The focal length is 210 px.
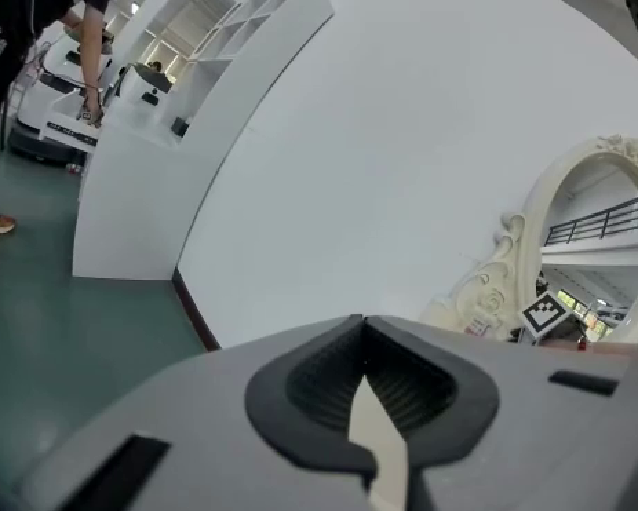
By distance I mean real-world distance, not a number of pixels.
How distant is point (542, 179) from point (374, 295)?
585 millimetres

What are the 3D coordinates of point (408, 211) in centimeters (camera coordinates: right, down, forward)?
(25.8, -12.4, 55.1)

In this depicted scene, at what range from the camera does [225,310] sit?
0.963 metres

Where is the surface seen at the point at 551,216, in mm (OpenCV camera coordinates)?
(596, -72, 325)

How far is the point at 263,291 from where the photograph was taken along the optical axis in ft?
2.733

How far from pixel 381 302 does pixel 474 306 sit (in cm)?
25.9

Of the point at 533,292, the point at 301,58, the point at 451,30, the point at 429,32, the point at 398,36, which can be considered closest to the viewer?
the point at 533,292

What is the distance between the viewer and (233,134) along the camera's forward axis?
97.5cm

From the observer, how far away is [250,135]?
0.947 meters

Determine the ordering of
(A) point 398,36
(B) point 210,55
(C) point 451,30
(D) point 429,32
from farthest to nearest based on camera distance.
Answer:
(B) point 210,55, (A) point 398,36, (D) point 429,32, (C) point 451,30

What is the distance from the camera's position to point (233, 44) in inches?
31.21

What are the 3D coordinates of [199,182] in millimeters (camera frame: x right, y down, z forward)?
(-652, -360, 1026)

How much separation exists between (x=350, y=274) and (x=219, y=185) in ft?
2.774

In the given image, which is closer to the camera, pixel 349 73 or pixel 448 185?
pixel 448 185

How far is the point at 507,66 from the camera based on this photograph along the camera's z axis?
13.01 inches

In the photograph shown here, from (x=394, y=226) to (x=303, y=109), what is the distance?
0.663 metres

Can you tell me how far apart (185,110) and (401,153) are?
153.4 cm

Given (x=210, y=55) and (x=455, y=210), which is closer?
(x=455, y=210)

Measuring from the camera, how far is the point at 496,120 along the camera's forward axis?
1.274 ft

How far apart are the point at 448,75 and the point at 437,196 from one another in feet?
1.545

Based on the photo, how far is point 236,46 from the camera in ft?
2.578

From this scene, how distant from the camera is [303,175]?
2.479 feet
